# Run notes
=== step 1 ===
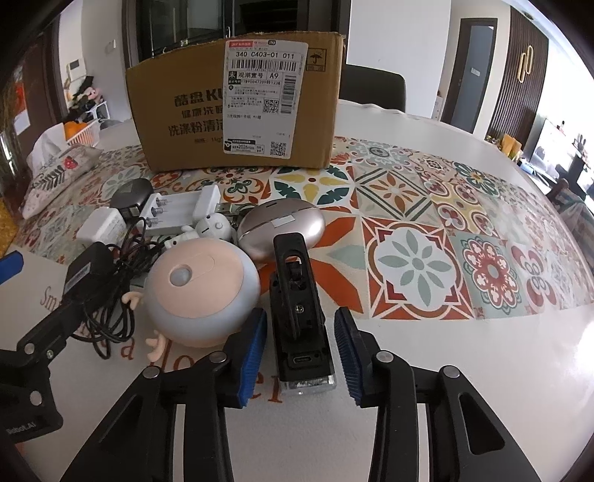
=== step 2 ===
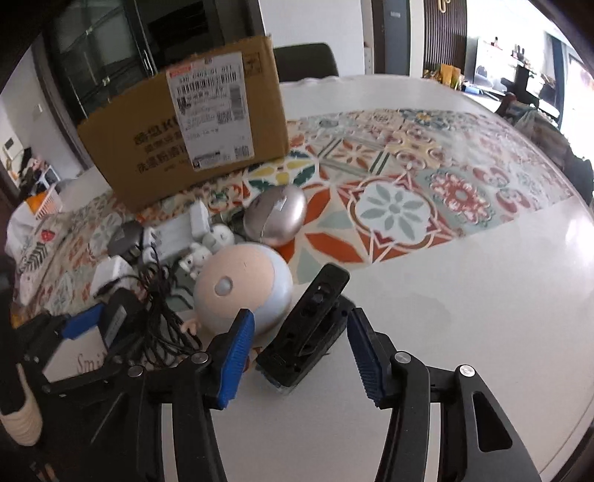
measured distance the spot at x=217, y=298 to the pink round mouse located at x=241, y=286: 1.7 centimeters.
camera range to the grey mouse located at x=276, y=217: 17.4 centimeters.
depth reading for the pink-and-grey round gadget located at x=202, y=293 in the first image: 10.8 centimeters.
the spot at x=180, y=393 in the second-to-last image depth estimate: 6.1 centimeters.
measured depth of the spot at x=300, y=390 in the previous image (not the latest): 9.6 centimeters.
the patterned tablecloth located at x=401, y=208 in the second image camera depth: 20.1 centimeters.
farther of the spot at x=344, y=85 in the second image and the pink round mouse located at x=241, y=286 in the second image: The spot at x=344, y=85 in the second image.
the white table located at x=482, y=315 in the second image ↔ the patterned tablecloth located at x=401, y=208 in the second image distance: 12.4 centimeters.
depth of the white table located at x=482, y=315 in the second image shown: 13.4 centimeters.
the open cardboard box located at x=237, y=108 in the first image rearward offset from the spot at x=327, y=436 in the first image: 9.6 centimeters.
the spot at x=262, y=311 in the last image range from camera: 13.6 centimeters.
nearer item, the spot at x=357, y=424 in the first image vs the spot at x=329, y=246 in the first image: The spot at x=357, y=424 in the first image.
